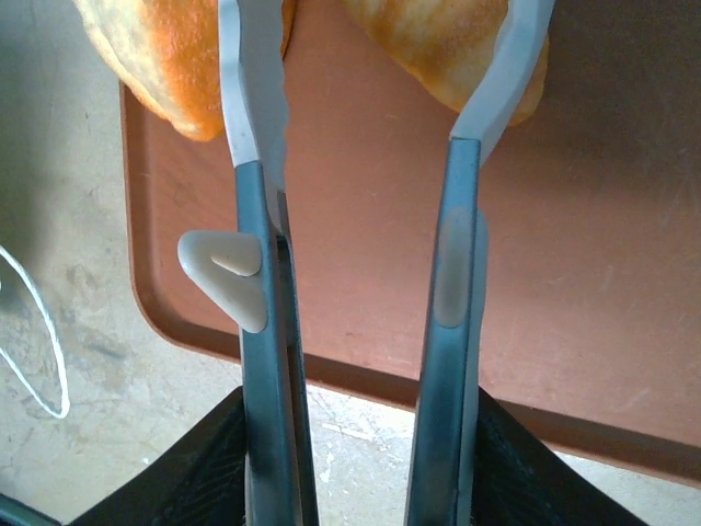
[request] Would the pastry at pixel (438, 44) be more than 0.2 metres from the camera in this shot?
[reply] No.
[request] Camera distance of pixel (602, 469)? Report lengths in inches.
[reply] 6.8
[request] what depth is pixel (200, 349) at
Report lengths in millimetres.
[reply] 227
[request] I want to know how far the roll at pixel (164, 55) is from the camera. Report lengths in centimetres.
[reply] 15.7
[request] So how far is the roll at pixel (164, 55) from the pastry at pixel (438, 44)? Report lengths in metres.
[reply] 0.099
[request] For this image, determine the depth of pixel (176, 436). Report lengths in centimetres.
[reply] 26.9
